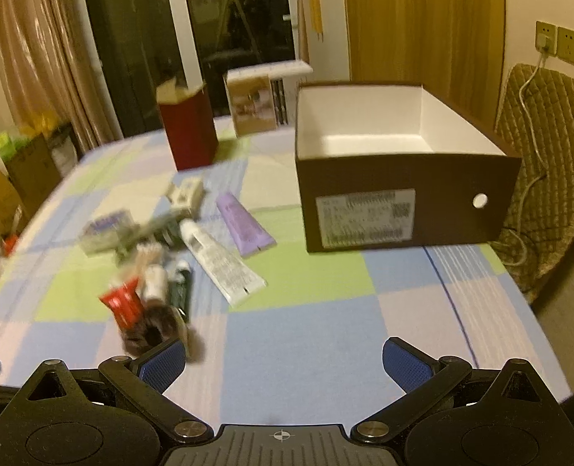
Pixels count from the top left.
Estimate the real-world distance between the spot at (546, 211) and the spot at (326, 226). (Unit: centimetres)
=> approx. 63.1 cm
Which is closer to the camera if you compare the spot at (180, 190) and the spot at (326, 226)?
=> the spot at (326, 226)
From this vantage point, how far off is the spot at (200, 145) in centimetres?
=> approx. 53.2 cm
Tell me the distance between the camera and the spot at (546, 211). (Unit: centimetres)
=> approx. 55.5 cm
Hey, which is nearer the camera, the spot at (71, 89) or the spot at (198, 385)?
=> the spot at (198, 385)
